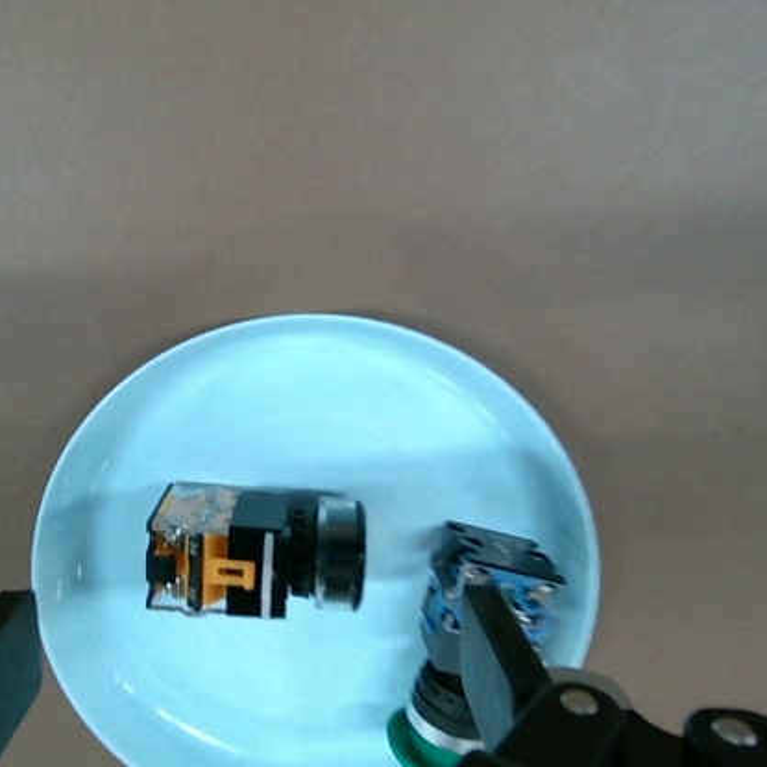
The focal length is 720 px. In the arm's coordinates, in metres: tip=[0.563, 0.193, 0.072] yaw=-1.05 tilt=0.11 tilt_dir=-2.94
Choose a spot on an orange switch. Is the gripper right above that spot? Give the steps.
Orange switch: at (252, 553)
Where the gripper would land: (272, 499)
Gap right in the image ≈ -0.006 m
Gap up in the image ≈ -0.012 m
Image right, in the arm's axes = (cos(yaw), sin(yaw)) = (cos(-1.05), sin(-1.05)) = (0.498, -0.867)
Image up, in the arm's axes = (-sin(yaw), cos(yaw)) = (0.867, 0.498)
Move = gap right × image right + gap up × image up = -0.006 × (0.498, -0.867) + (-0.012) × (0.867, 0.498) = (-0.013, -0.001) m
New position = tip + move = (0.563, 0.193) + (-0.013, -0.001) = (0.550, 0.192) m
Distance to move = √((-0.013)² + (-0.001)²) = 0.013 m
Lined up (within 0.02 m)? 0.013 < 0.02, so yes
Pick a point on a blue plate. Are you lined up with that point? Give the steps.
Blue plate: at (255, 416)
Where the gripper would land: (272, 499)
Gap right in the image ≈ -0.007 m
Gap up in the image ≈ 0.019 m
Image right, in the arm's axes = (cos(yaw), sin(yaw)) = (cos(-1.05), sin(-1.05)) = (0.498, -0.867)
Image up, in the arm's axes = (-sin(yaw), cos(yaw)) = (0.867, 0.498)
Move = gap right × image right + gap up × image up = -0.007 × (0.498, -0.867) + 0.019 × (0.867, 0.498) = (0.013, 0.016) m
New position = tip + move = (0.563, 0.193) + (0.013, 0.016) = (0.576, 0.209) m
Distance to move = √(0.013² + 0.016²) = 0.021 m
Lined up (within 0.02 m)? 0.021 ≥ 0.02, so no
